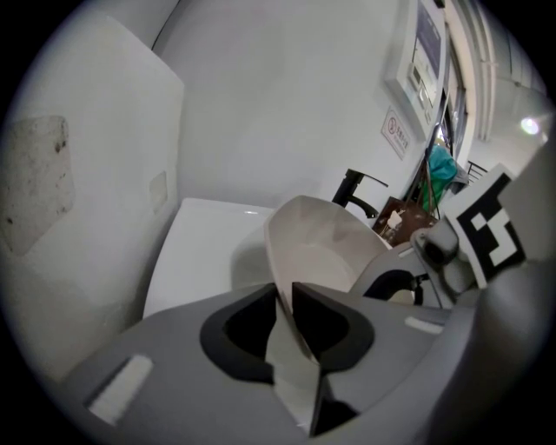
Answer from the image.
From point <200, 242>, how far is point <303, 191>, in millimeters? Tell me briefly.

Straight-line distance, point <200, 242> to point <303, 191>: 293 mm.

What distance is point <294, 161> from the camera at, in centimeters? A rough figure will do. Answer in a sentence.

Point <294, 161> appears at a camera distance of 31 cm.

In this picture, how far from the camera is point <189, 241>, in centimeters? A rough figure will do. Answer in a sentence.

The z-distance from the camera to point <189, 241> is 17 cm.

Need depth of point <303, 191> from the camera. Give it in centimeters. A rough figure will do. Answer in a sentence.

Point <303, 191> is at a depth of 37 cm.

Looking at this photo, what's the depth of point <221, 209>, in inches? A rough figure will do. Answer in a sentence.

The depth of point <221, 209> is 10 in.

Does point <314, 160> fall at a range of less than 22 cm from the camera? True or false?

False

